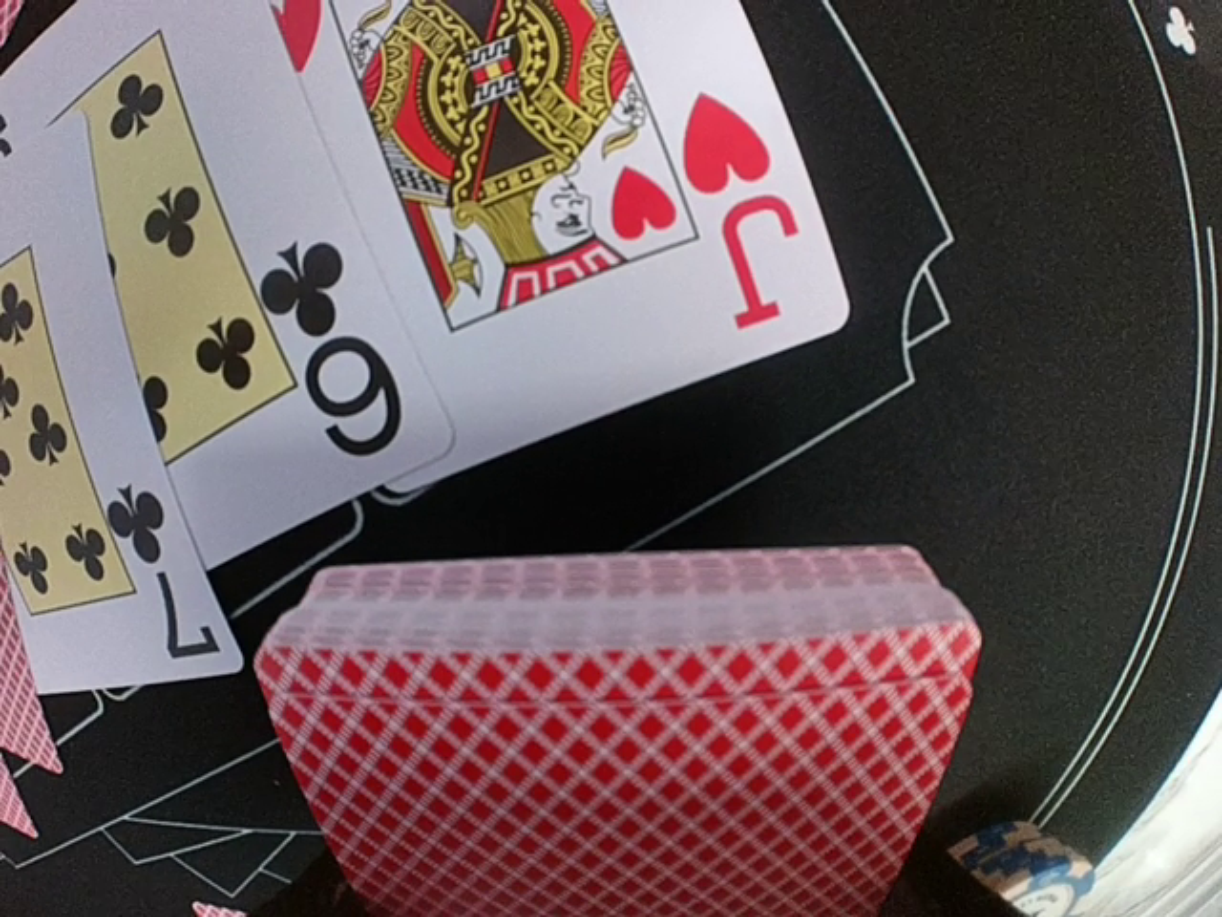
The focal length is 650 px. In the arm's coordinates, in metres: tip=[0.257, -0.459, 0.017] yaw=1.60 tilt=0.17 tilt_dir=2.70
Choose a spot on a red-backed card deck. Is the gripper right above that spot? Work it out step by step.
Red-backed card deck: pixel (646, 734)
Going straight down, the gripper lands at: (627, 795)
Gap right in the image ≈ -0.001 m
Gap up in the image ≈ 0.043 m
Image right, in the arm's axes = (cos(yaw), sin(yaw)) = (cos(1.60), sin(1.60)) = (-0.029, 1.000)
Image up, in the arm's axes = (-sin(yaw), cos(yaw)) = (-1.000, -0.029)
Move = gap right * image right + gap up * image up = -0.001 * (-0.029, 1.000) + 0.043 * (-1.000, -0.029) = (-0.043, -0.002) m
Target = tip + move = (0.257, -0.459) + (-0.043, -0.002) = (0.214, -0.461) m
Length of the move = sqrt((-0.043)^2 + (-0.002)^2) = 0.043 m
Lined up (within 0.02 m)? 0.043 >= 0.02, so no
